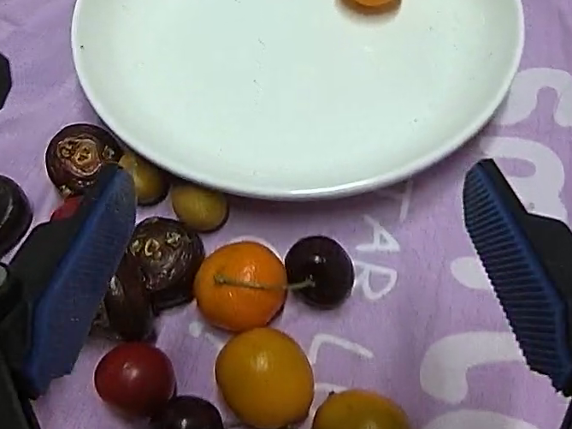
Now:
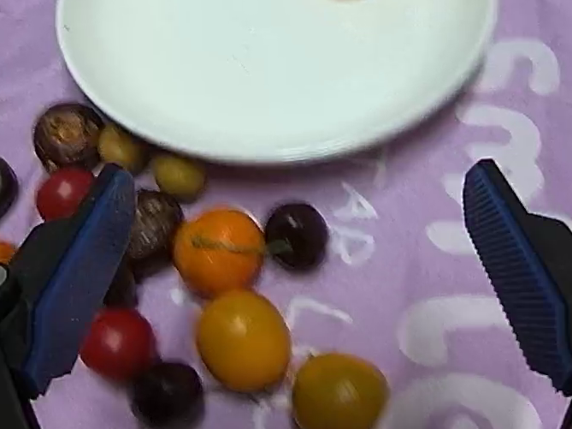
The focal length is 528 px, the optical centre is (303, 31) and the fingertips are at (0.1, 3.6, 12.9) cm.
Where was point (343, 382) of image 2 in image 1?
[366, 421]
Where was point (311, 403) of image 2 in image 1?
out of view
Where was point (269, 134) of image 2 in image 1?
[292, 165]
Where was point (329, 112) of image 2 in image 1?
[353, 143]
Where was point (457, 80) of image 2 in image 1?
[483, 112]
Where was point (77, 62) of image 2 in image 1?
[92, 81]
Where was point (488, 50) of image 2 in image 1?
[513, 80]
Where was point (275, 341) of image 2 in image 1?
[297, 377]
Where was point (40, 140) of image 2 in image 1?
[53, 164]
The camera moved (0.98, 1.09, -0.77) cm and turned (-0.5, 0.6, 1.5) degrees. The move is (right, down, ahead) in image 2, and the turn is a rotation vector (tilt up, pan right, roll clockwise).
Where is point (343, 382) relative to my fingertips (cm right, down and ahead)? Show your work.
Same point in image 1: (366, 421)
Lens distortion: too large to triangulate
Depth ~ 15.2 cm
Right of the camera ~ 1.4 cm
Down from the camera ~ 12.1 cm
From the fingertips = (right, down, depth) - fingertips = (1.4, 12.1, 15.2) - (0.1, 3.6, 12.9) = (1.3, 8.5, 2.3) cm
Between the fingers? no
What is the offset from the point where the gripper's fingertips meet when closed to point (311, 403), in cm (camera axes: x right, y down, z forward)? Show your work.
Same point in image 1: out of view, so can't triangulate
Depth ~ 15.1 cm
Right of the camera ~ 0.3 cm
Down from the camera ~ 13.0 cm
From the fingertips = (right, down, depth) - fingertips = (0.3, 13.0, 15.1) - (0.1, 3.6, 12.9) = (0.2, 9.4, 2.2) cm
Between the fingers? no
